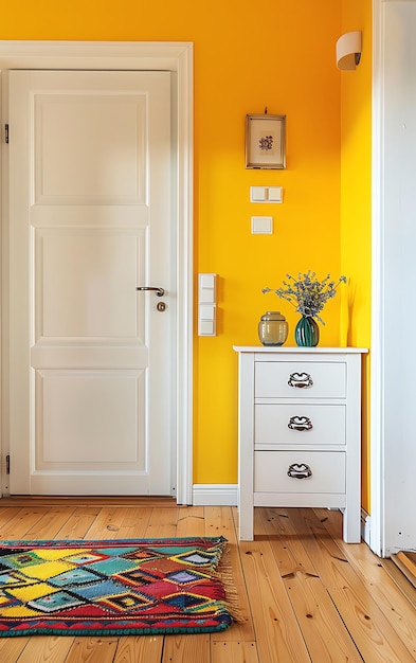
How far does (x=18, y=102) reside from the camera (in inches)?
116

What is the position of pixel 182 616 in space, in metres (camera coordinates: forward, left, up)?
(1.71, 0.07, -0.80)

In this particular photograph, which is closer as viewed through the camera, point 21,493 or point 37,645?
point 37,645

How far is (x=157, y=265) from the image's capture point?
2951mm

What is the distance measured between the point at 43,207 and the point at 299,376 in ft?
4.90

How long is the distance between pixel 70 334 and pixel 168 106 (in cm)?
120

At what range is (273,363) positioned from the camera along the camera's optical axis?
2.42 m

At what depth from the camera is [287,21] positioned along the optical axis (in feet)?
9.43

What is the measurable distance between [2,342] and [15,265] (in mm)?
384

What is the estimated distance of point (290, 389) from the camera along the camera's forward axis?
2422 millimetres

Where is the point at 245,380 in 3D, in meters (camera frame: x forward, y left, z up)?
(2.42, -0.15, -0.20)

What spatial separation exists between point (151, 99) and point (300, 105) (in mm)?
714

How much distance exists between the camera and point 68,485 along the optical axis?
296 centimetres

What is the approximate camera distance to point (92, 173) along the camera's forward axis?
2.95 metres

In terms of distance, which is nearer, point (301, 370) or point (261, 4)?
point (301, 370)

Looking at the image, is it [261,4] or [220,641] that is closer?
[220,641]

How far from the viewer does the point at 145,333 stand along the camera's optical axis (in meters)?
2.97

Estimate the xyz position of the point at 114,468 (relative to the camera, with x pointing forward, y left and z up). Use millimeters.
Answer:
(2965, 454, -668)

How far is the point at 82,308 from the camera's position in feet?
9.71

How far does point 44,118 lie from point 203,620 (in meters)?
2.35

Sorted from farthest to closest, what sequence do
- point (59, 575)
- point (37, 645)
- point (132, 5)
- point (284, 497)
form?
1. point (132, 5)
2. point (284, 497)
3. point (59, 575)
4. point (37, 645)

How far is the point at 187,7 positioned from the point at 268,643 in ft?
8.77

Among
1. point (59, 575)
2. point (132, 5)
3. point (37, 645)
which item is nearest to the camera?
point (37, 645)
